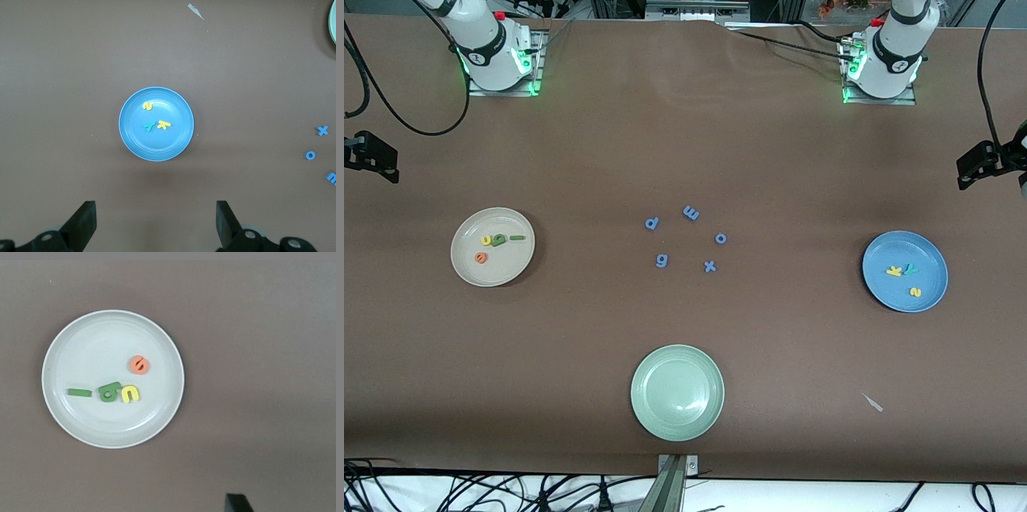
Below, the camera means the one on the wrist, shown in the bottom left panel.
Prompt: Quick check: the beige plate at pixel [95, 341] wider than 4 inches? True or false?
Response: True.

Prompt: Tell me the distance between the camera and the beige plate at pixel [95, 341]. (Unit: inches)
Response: About 22.2 inches.

